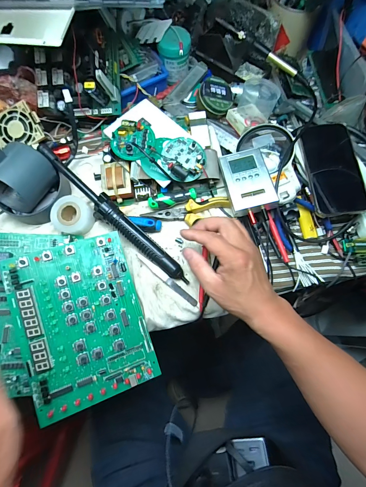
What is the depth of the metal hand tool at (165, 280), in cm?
41.3
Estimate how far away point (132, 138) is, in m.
0.417
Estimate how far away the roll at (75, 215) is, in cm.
42.0
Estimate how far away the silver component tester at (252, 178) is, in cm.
41.3
